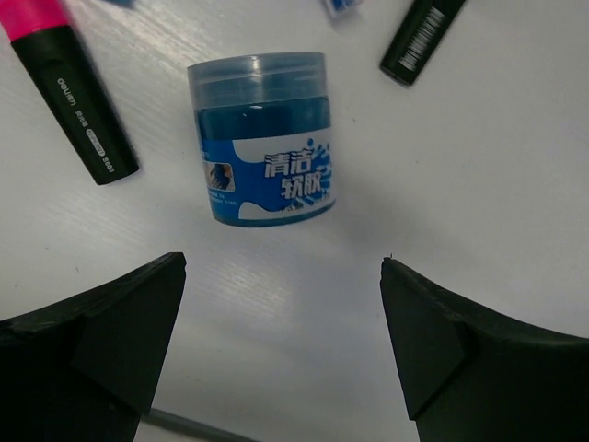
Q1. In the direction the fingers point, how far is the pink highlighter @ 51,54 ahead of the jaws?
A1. 80 mm

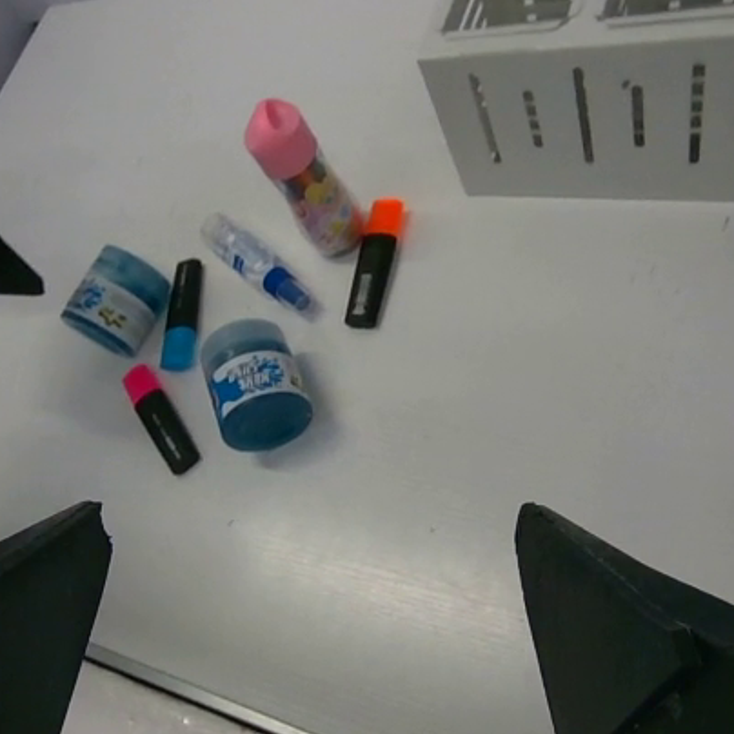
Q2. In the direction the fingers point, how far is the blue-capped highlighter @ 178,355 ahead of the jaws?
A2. 327 mm

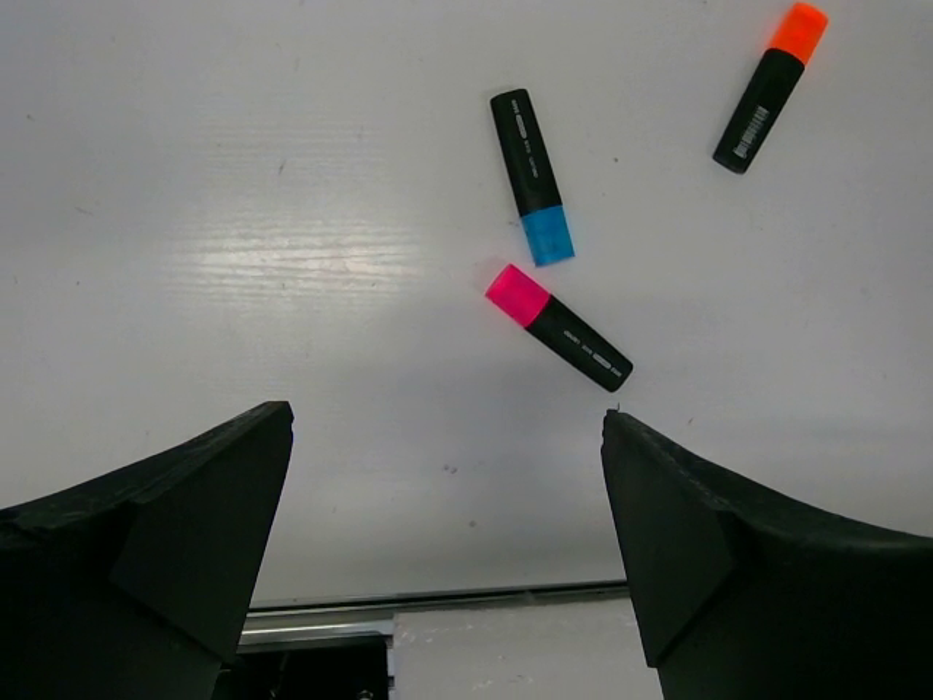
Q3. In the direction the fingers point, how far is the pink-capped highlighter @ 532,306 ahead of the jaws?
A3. 162 mm

